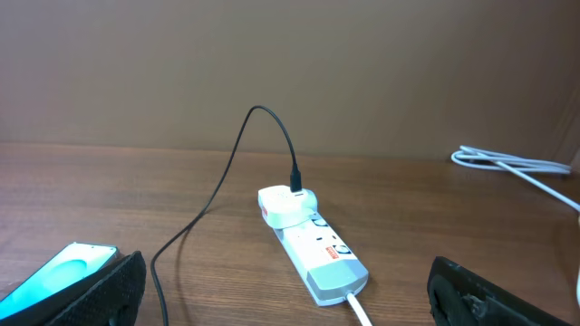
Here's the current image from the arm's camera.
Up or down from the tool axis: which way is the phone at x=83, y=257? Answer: Go down.
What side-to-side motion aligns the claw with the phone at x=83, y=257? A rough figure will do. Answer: 24 centimetres left or so.
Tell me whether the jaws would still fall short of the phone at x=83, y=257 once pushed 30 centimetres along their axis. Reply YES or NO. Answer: NO
